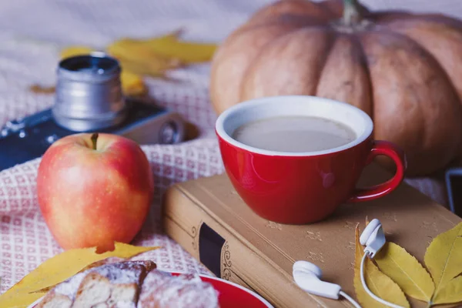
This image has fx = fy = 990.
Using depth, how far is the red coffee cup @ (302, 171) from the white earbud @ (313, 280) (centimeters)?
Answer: 6.9 cm
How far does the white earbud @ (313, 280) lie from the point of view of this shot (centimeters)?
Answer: 56.0 cm
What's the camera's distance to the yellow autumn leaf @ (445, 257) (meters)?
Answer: 0.581 m
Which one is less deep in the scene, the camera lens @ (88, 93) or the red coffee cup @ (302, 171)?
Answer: the red coffee cup
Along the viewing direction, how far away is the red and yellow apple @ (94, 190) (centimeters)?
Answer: 64.2 cm
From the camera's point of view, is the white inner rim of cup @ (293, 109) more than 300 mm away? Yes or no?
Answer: yes
